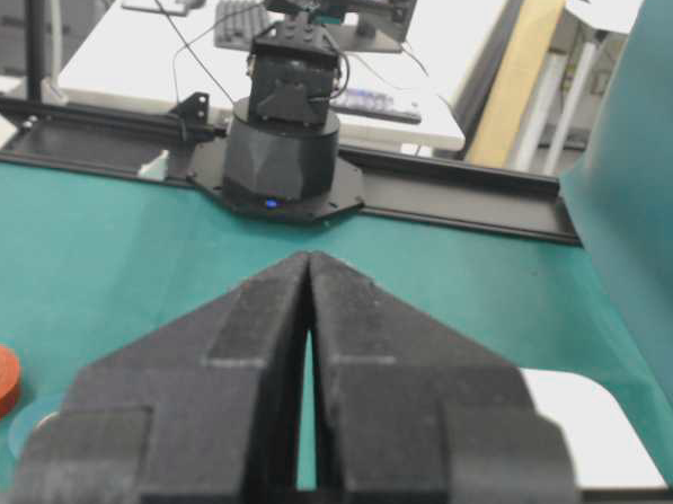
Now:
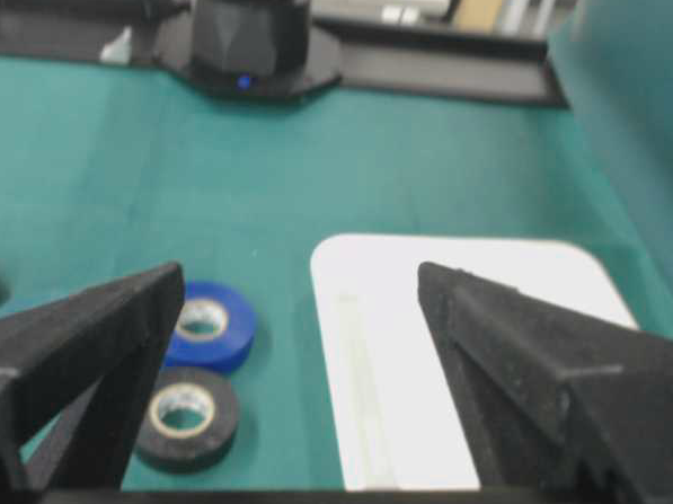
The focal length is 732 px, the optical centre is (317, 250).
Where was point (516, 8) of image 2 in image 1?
[526, 151]
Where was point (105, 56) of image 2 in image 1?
[142, 174]
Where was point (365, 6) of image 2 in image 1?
[385, 140]
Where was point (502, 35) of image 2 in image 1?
[515, 174]
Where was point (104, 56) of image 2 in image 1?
[141, 174]
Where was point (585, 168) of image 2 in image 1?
[597, 303]
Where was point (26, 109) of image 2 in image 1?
[64, 218]
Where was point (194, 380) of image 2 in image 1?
hidden
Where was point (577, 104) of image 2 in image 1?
[588, 241]
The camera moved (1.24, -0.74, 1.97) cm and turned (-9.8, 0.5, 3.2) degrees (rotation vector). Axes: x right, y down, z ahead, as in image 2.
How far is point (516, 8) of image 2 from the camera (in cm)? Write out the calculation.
In image 1: (526, 151)
Lens distortion: small
Without the rotation = (526, 151) rotated by (9.8, -0.5, -3.2) degrees = (518, 8)
Shift in x = 518 - 516 = 2 px, too small to triangulate
Depth ≈ 251.4 cm
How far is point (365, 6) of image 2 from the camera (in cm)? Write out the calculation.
In image 1: (385, 140)
Lens distortion: small
Without the rotation = (385, 140) rotated by (9.8, -0.5, -3.2) degrees = (371, 4)
Shift in x = 371 - 365 = 6 px, too small to triangulate
Depth ≈ 116.9 cm
